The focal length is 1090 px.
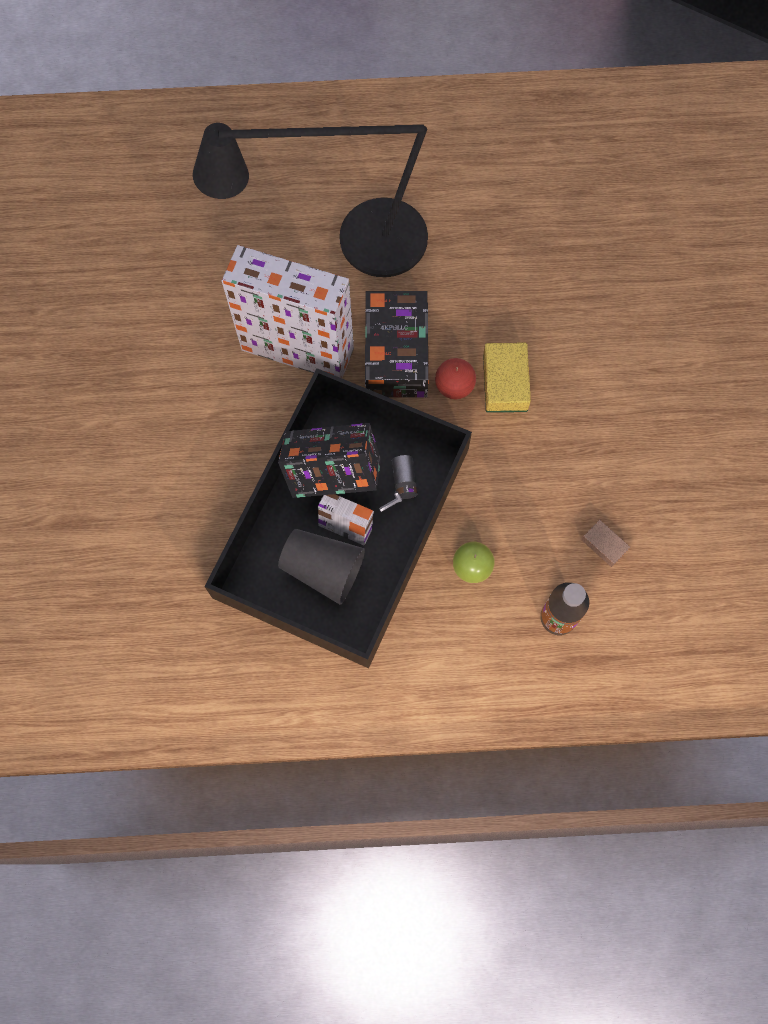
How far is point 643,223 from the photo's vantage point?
184.3 centimetres

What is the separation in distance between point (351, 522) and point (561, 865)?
0.995 metres

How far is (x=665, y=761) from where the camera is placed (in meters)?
2.255

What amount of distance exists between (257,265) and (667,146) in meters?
0.798

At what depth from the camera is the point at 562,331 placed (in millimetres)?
1782

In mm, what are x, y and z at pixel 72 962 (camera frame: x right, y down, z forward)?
(-613, 886, 2142)

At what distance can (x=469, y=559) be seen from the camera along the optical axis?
160.5 cm

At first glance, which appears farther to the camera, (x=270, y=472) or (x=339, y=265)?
(x=339, y=265)

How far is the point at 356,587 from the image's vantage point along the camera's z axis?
1.649m

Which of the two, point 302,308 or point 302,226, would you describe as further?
point 302,226

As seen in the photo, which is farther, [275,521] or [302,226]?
[302,226]

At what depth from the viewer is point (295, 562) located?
5.201ft

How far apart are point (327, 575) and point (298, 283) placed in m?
0.421

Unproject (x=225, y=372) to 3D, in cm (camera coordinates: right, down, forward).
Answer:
(-25.6, -22.6, 176.2)

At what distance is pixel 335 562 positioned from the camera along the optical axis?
1571mm

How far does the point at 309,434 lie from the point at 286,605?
0.261m

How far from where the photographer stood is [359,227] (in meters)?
1.823

